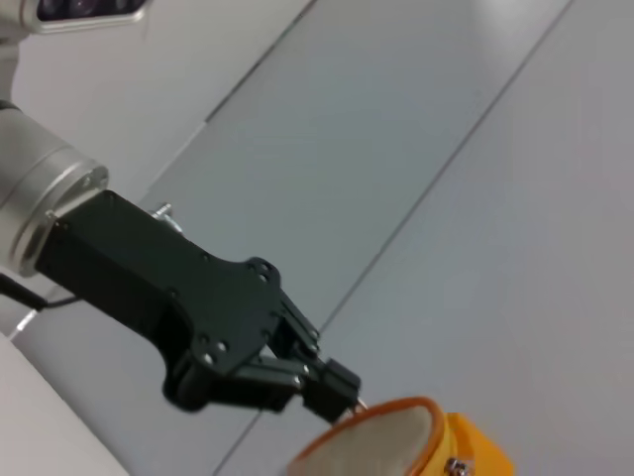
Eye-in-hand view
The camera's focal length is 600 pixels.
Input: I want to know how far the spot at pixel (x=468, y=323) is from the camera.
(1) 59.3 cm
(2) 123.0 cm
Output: 1
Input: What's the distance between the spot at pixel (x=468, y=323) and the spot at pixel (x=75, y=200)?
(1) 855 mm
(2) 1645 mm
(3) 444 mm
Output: 3
